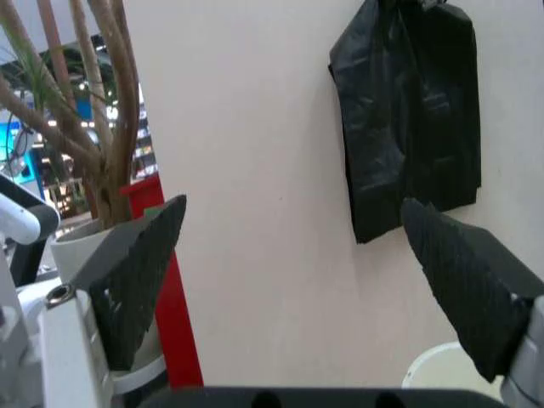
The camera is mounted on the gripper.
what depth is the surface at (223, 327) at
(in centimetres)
Its depth is about 70 centimetres.
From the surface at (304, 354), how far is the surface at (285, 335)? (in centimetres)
Just about 7 centimetres.
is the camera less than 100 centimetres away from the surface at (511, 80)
Yes
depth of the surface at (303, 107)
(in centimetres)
61 centimetres or so.
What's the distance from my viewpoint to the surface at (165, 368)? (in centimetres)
The surface at (165, 368) sits about 95 centimetres away.
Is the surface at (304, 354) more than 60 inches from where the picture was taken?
No
